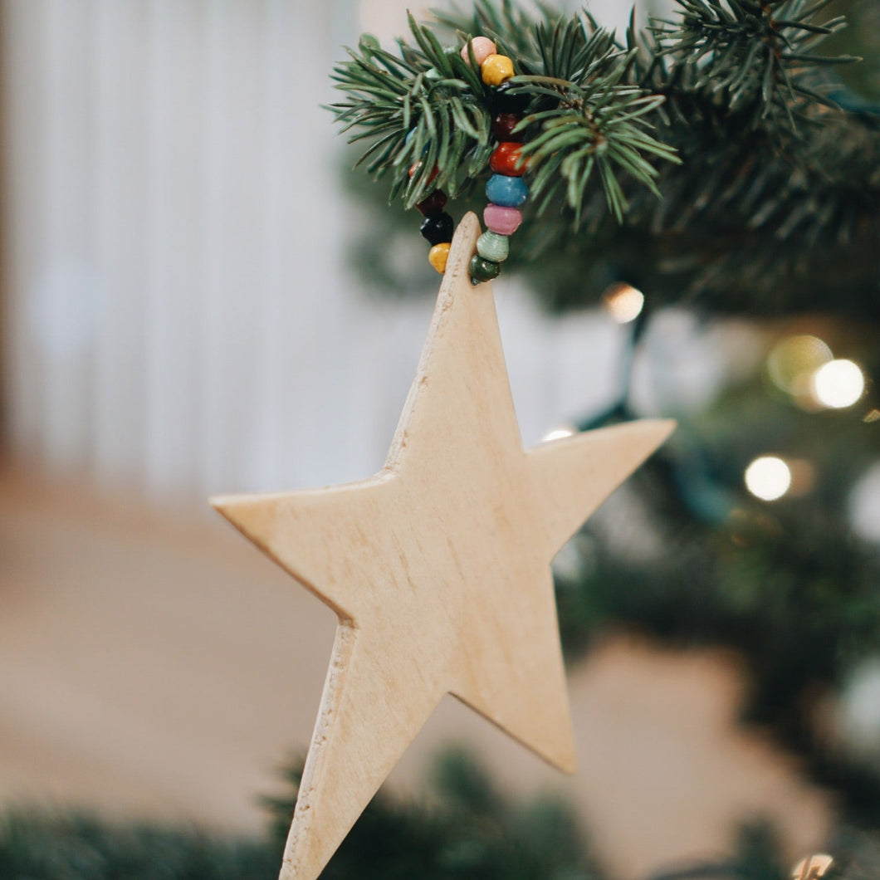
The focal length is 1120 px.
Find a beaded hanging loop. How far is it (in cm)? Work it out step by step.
Pixel: (497, 185)
Edges: (471, 281), (496, 46)
Apparent span = sqrt((496 - 471)^2 + (281 - 46)^2) = 236 px
Actual span ≈ 4.1 cm
Depth = focal length * actual span / apparent span = 1120 * 4.1 / 236 = 19.5 cm
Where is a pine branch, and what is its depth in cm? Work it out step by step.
Pixel: (462, 108)
Edges: (333, 105), (673, 150)
Apparent span = sqrt((673 - 333)^2 + (150 - 105)^2) = 343 px
Actual span ≈ 5.8 cm
Depth = focal length * actual span / apparent span = 1120 * 5.8 / 343 = 18.9 cm
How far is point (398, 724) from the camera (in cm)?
19.5
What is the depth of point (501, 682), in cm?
21.5
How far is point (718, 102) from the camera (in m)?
0.22
